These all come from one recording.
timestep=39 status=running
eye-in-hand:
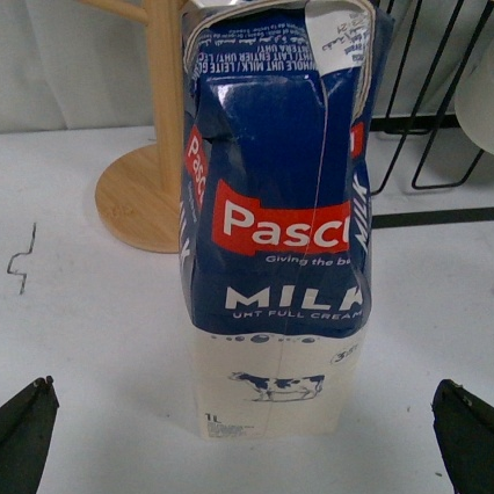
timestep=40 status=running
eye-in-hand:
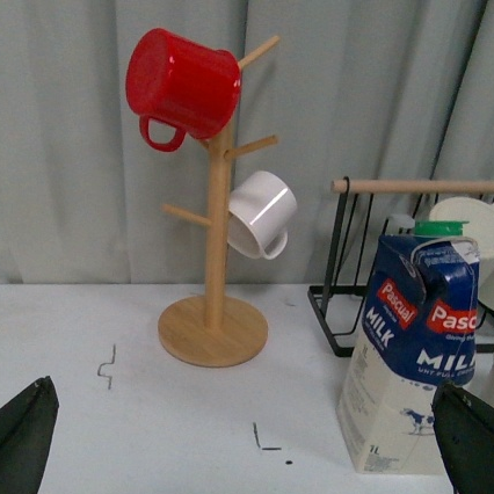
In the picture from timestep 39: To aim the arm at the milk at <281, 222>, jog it 1.1cm to the right and 2.8cm up.
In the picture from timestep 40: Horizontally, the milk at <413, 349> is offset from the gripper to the right.
